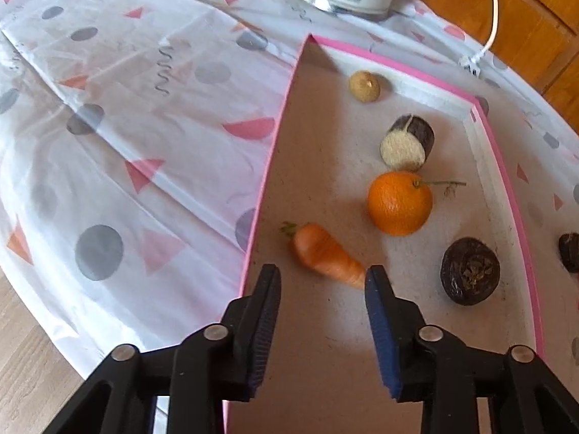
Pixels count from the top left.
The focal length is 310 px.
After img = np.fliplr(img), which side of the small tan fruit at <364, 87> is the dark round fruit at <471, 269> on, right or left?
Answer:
left
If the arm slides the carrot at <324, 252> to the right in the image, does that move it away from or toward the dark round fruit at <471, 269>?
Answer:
toward
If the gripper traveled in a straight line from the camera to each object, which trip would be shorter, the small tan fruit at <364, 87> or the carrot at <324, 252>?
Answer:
the carrot
